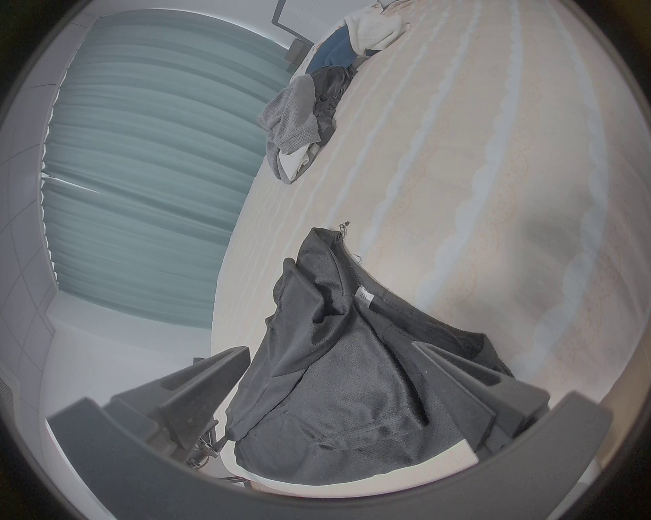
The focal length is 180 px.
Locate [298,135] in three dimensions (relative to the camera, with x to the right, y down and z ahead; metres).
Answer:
(-0.049, -0.225, 0.274)

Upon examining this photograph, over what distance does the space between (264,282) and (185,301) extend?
222.9 cm

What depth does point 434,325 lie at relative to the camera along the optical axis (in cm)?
9.7

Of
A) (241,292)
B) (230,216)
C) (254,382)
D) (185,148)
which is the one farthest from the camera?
(230,216)

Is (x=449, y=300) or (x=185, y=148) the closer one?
(x=449, y=300)

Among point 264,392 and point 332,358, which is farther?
point 264,392

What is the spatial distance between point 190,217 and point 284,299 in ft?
5.66

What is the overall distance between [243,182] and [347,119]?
4.682ft

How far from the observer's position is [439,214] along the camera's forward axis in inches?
4.44

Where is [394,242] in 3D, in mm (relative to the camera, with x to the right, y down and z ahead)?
(58, -15, 140)

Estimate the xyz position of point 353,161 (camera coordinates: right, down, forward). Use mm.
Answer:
(38, -132, 214)

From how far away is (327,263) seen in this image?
17.6 centimetres

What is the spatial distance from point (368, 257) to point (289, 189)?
0.31 meters

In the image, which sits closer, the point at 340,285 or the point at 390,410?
the point at 390,410

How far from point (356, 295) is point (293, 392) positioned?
147 millimetres

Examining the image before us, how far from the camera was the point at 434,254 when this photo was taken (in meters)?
0.11

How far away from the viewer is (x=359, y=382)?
119 millimetres

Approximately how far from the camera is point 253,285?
0.43m

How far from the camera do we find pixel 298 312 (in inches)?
7.14

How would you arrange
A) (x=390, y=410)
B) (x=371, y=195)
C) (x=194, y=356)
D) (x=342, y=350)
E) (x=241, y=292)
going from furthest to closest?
(x=194, y=356), (x=241, y=292), (x=371, y=195), (x=342, y=350), (x=390, y=410)

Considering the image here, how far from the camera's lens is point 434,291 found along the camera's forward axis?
105 millimetres

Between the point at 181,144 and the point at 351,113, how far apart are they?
1549mm

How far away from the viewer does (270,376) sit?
224mm
